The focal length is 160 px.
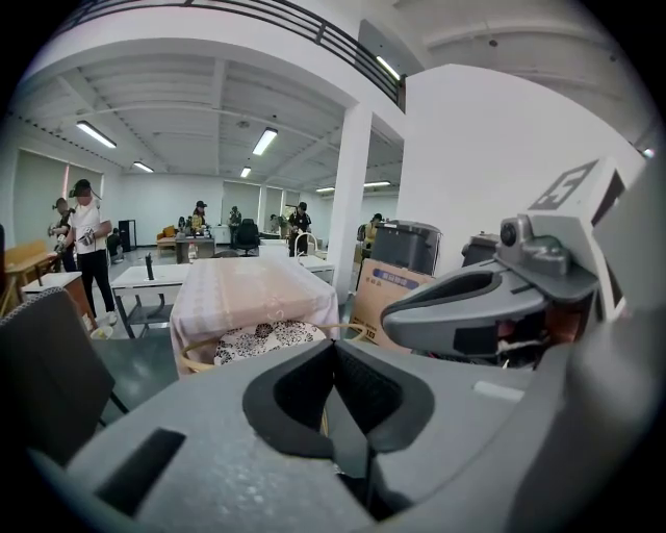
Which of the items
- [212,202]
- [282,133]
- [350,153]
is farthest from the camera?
[212,202]

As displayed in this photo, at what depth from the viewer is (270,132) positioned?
1.844 m

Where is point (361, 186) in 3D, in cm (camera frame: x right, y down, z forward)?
(30.0, -81.8, 154.8)

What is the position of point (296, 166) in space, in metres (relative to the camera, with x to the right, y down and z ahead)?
(-1.057, -2.794, 3.982)

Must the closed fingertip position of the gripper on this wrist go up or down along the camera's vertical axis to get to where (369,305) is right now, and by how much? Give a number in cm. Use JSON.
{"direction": "down", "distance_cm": 30.2}

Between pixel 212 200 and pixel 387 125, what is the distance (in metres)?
5.187

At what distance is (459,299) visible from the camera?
0.078 metres

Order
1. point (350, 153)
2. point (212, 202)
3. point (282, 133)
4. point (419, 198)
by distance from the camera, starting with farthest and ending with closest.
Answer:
1. point (212, 202)
2. point (282, 133)
3. point (419, 198)
4. point (350, 153)

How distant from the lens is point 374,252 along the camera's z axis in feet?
4.981

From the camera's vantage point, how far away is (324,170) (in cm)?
420.2

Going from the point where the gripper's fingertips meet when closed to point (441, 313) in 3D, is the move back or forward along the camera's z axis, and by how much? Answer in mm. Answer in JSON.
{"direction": "back", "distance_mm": 34}

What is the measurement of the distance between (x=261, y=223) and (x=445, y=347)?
5407 mm

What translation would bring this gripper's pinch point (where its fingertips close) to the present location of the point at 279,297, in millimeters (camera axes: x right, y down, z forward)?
(-211, 71, 457)

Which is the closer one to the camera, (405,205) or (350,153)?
(350,153)

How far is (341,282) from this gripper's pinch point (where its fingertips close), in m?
1.659

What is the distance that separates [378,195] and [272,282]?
499.1cm

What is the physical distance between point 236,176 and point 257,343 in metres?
5.445

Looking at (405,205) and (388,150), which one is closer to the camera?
(405,205)

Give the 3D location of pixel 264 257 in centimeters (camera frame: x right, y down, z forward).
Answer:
(-46.9, -4.4, 102.6)

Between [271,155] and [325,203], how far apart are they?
2.320 metres

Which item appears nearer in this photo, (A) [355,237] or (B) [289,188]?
(A) [355,237]

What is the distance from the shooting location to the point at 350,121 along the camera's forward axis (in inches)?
53.85

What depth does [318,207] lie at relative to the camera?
16.734 feet

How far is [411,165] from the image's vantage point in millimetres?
1768

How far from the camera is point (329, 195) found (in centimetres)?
503.4

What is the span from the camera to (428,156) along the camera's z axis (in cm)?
157.6

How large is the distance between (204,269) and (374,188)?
523.9 centimetres
